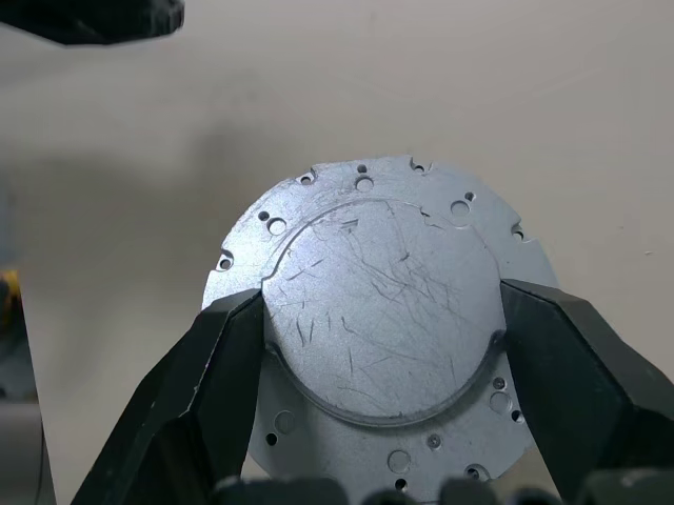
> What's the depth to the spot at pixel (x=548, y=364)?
78 mm.
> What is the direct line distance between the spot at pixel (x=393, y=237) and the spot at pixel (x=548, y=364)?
42 mm.
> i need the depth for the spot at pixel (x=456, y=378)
90 mm.
